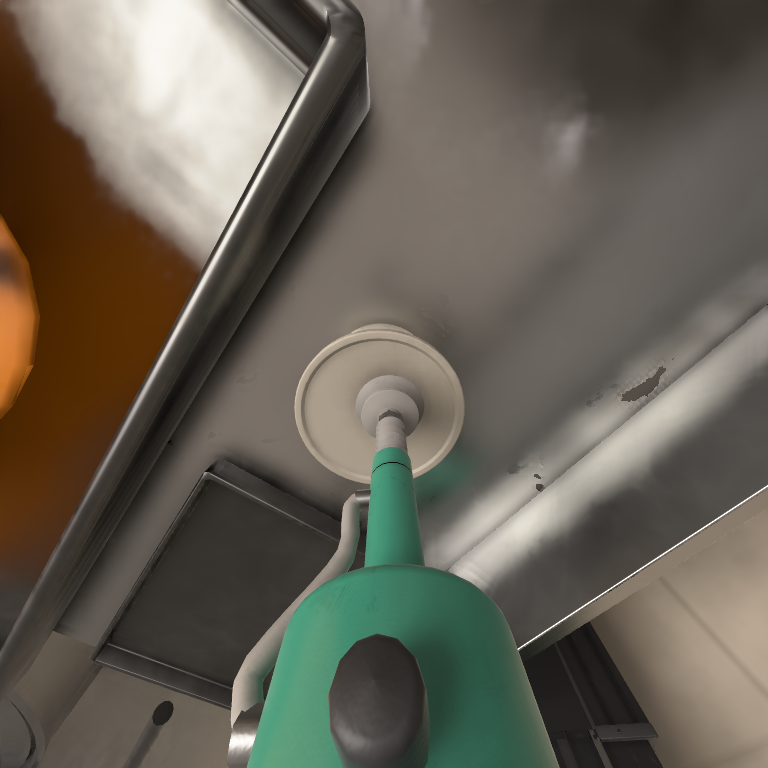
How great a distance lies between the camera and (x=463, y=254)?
266mm

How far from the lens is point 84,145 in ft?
0.74

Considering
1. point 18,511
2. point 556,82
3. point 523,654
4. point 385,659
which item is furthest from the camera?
point 18,511

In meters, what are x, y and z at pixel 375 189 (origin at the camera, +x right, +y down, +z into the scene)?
(-0.007, -0.166, 0.248)

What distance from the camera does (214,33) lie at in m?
0.20

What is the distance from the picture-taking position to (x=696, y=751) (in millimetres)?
527

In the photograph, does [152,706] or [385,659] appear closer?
[385,659]

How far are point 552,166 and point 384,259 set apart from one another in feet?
0.52

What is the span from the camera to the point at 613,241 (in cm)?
26.2

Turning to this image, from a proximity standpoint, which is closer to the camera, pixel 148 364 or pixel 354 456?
pixel 354 456

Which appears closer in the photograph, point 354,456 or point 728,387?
point 354,456

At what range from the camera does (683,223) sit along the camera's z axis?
0.26 m

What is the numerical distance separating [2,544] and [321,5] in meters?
0.65

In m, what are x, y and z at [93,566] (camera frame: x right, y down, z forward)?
(-0.404, 0.254, 0.404)

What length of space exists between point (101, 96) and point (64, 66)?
0.03 metres

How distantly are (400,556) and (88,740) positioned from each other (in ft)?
7.90

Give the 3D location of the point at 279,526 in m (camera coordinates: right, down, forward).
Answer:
(-0.134, 0.182, 0.371)

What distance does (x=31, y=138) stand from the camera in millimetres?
225

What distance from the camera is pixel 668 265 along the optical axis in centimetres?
26.9

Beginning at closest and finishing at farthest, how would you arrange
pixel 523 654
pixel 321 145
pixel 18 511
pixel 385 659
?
pixel 385 659 → pixel 321 145 → pixel 523 654 → pixel 18 511

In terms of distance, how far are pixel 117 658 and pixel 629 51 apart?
0.92m

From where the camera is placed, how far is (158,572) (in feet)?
1.31

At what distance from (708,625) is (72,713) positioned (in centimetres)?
245.9
